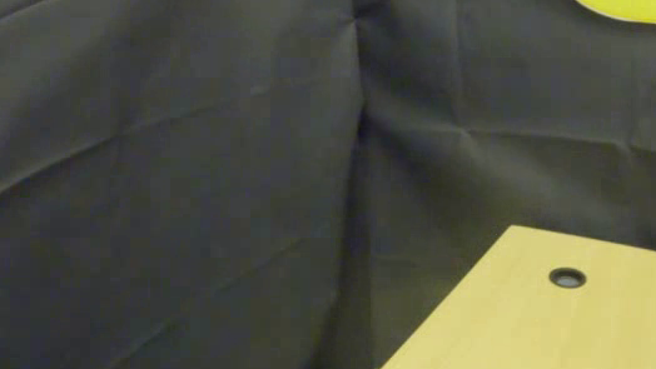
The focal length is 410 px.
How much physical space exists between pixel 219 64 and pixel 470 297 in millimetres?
592

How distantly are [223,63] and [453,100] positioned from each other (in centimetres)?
47.0

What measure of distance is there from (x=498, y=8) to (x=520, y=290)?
0.617m

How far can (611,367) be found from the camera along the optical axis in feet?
0.985

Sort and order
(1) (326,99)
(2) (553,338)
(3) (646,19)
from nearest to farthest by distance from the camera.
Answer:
(2) (553,338)
(3) (646,19)
(1) (326,99)

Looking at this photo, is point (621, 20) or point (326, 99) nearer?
point (621, 20)

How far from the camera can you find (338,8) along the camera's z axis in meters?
0.867

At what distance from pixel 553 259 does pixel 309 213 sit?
496 millimetres

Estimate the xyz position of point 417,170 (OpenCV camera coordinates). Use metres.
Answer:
(0.205, -0.039, 0.926)

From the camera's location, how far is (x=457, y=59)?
784mm

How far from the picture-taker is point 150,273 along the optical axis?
572mm

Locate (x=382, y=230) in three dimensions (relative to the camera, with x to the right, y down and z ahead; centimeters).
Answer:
(14.3, 13.9, 104.4)

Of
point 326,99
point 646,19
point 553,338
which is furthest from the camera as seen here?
point 326,99

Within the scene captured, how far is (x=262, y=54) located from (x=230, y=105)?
0.133 meters

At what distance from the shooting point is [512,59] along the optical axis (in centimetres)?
69.8

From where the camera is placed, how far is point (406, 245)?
3.326 feet

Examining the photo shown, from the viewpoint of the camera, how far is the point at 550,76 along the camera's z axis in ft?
2.144

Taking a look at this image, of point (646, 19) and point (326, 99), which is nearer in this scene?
point (646, 19)

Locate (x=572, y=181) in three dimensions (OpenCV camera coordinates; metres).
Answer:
(0.454, -0.029, 0.663)

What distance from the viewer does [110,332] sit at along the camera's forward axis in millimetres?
506

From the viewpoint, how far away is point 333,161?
89.8 centimetres

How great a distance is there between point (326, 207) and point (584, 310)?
1.939 ft

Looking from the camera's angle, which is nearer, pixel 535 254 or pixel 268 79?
pixel 535 254
